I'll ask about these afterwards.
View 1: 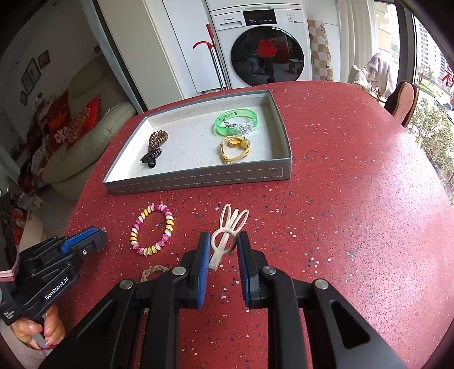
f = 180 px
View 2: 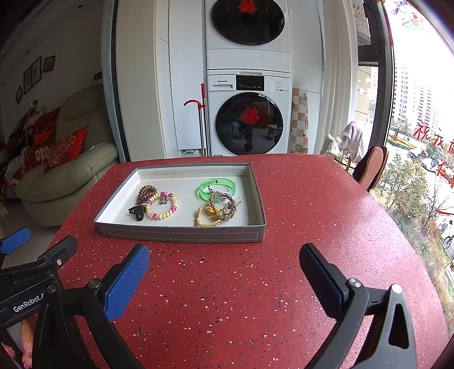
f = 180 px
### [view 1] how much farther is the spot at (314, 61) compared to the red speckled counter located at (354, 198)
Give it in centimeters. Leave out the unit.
68.1

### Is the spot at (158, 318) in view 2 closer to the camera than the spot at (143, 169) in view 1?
Yes

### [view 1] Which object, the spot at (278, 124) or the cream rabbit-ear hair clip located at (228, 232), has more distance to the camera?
spot at (278, 124)

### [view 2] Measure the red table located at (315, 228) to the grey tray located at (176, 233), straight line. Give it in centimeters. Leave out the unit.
23.3

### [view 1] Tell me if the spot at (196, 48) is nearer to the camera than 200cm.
Yes

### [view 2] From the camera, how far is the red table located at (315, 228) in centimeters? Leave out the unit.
27.9

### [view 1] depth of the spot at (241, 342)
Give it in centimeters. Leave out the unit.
11.6

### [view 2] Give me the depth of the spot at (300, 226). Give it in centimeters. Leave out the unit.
28.7

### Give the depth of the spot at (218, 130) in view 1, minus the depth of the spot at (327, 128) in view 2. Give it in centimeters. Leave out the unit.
-79.0

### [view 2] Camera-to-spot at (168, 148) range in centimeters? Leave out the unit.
111.0

